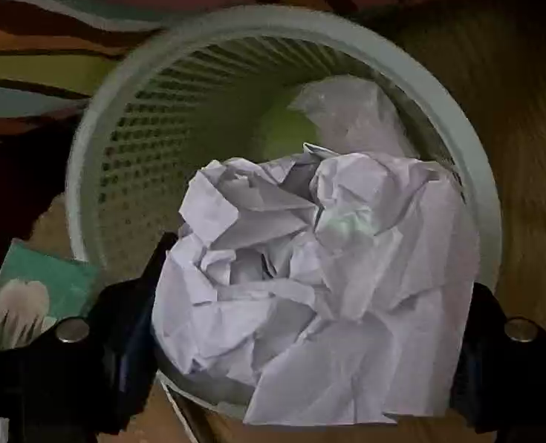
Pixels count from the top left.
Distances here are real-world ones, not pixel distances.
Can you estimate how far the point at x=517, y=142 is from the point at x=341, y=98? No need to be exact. Approx. 25 cm.
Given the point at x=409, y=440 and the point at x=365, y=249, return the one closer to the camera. The point at x=365, y=249.
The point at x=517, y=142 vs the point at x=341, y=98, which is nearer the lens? The point at x=341, y=98.
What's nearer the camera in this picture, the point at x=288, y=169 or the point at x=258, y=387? The point at x=258, y=387.
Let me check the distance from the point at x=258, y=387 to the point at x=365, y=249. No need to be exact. Approx. 3 cm.
